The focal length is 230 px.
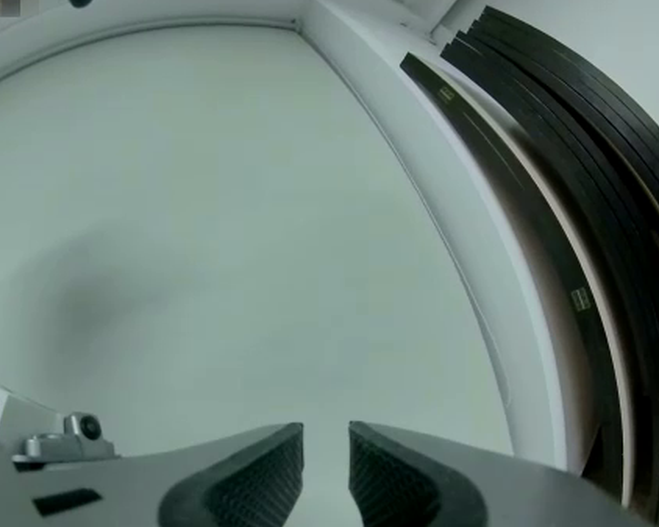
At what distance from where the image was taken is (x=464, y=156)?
1.992 feet

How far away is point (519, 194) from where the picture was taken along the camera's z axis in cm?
54.4

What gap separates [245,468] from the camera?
0.164 ft

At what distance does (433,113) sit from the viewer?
647 mm

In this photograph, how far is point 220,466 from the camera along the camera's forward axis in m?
0.047

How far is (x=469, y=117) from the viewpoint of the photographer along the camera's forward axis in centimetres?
60.3

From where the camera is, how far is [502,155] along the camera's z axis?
1.834 feet
